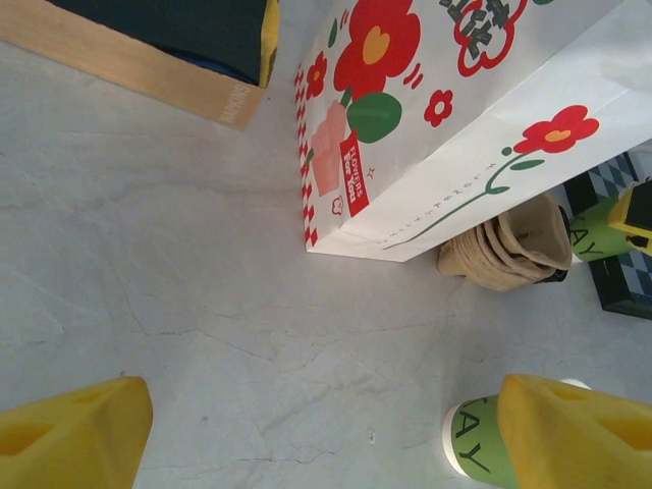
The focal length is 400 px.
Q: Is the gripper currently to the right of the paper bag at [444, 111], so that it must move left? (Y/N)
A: N
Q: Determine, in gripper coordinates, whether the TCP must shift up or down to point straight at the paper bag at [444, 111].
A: up
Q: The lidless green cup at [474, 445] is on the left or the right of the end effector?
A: right
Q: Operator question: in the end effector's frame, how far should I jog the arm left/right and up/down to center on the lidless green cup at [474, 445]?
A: 12.3 cm right, then 21.2 cm down
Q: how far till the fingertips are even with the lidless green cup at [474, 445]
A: approximately 14.8 cm
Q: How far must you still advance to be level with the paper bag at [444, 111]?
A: approximately 16.6 cm
